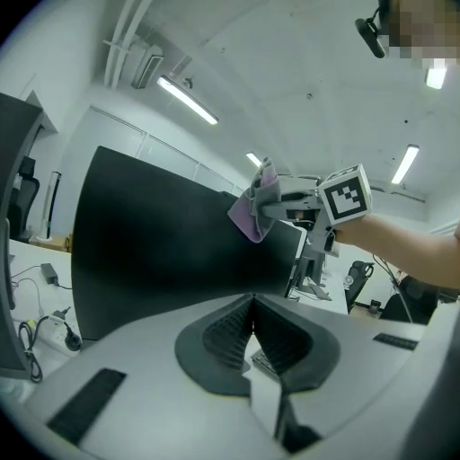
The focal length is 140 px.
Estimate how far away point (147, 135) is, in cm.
178.7
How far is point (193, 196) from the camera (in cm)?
21.2
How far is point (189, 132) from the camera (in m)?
2.382
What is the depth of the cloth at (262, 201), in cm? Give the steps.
Real size: about 12.9 cm
Edge pixels: (242, 231), (278, 178)
Apparent size = sqrt((278 - 242)^2 + (231 - 178)^2) = 64 px
Depth = focal length * real size / apparent size = 140 * 12.9 / 64 = 28.2 cm
